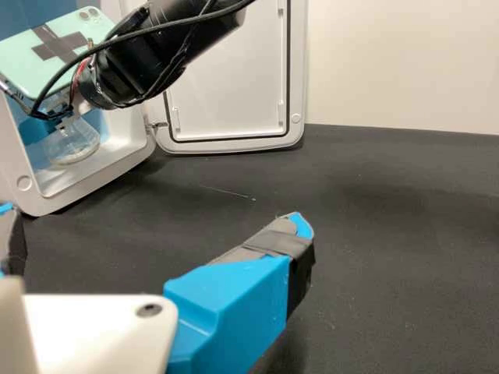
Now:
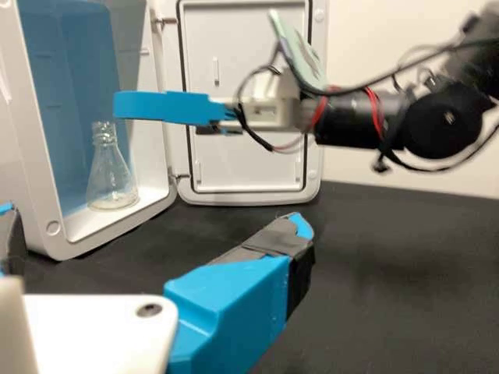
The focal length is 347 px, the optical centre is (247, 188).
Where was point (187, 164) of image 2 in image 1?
[164, 111]
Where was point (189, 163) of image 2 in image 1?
[165, 110]
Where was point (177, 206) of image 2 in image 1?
[155, 155]
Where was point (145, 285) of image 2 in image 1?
[128, 237]
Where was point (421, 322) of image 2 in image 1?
[405, 257]
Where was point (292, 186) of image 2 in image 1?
[275, 131]
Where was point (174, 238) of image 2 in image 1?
[155, 189]
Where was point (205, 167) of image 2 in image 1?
[183, 113]
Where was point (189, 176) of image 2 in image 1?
[167, 124]
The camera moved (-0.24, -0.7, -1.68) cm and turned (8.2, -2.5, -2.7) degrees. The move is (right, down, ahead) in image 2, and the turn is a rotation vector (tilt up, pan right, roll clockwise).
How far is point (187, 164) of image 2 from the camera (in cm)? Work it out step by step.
In image 1: (164, 111)
Lens distortion: small
With the camera's turn undone = (164, 111) rotated by (-8.2, 2.5, 2.7) degrees = (184, 159)
Parallax in y = 159 − 164 = -5 px, too small to triangulate
Depth ≈ 63.5 cm
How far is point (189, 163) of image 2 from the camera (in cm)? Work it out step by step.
In image 1: (165, 110)
Lens distortion: small
With the camera's turn undone = (165, 110) rotated by (-8.2, 2.5, 2.7) degrees = (185, 158)
Parallax in y = 158 − 163 = -5 px, too small to triangulate
Depth ≈ 63.7 cm
